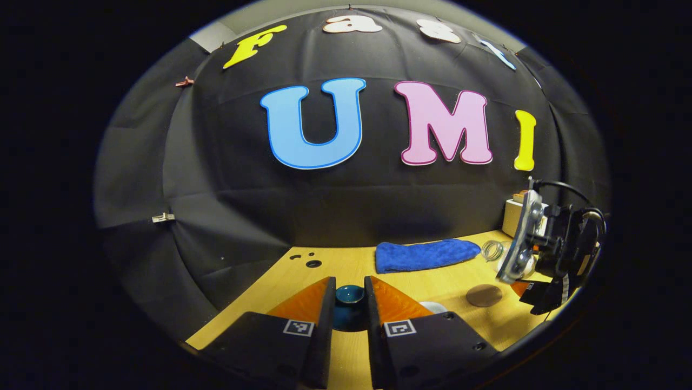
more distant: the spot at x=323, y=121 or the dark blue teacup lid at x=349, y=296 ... The spot at x=323, y=121.
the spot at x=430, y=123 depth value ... 43.0 cm.
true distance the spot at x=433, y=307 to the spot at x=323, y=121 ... 56.9 cm.
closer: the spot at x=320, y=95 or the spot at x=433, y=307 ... The spot at x=433, y=307.
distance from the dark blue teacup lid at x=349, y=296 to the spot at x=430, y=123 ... 51.6 cm.
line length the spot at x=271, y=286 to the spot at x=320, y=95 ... 63.5 cm.
